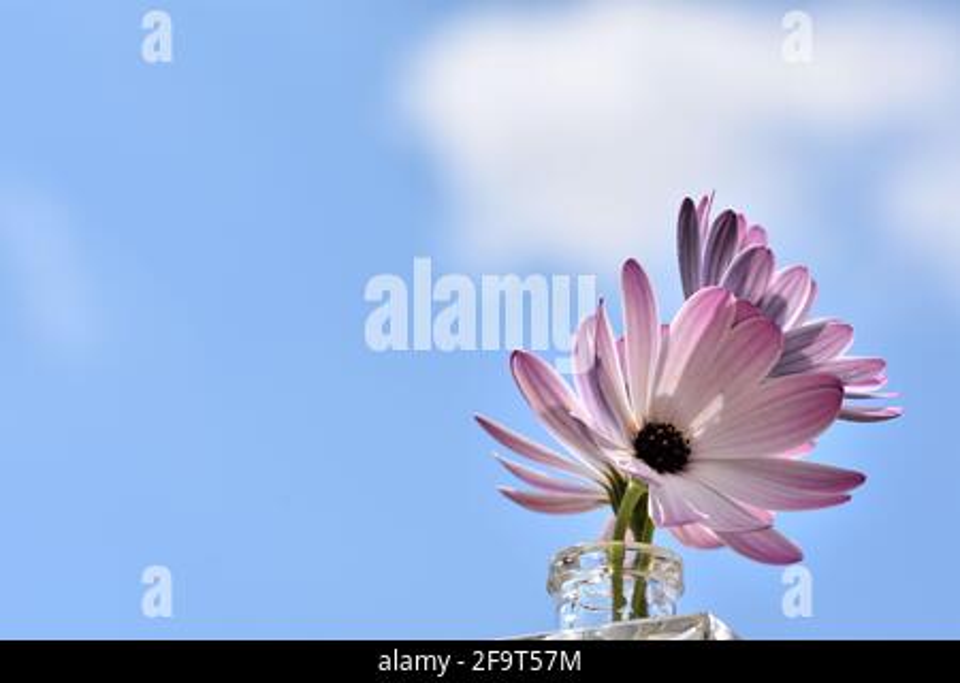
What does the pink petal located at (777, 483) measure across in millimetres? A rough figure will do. 8 millimeters
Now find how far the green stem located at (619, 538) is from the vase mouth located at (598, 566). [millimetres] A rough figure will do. 6 millimeters
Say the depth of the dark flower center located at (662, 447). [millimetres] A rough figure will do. 436 millimeters
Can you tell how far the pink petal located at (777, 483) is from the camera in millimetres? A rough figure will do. 427 millimeters
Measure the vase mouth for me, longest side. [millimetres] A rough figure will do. 23 millimeters
